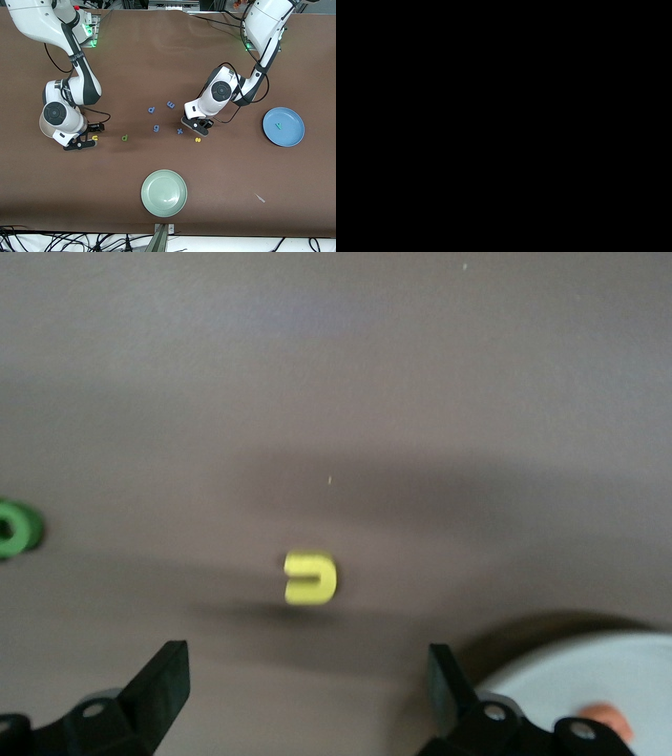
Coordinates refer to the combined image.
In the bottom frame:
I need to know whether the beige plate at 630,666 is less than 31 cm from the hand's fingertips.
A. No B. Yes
B. Yes
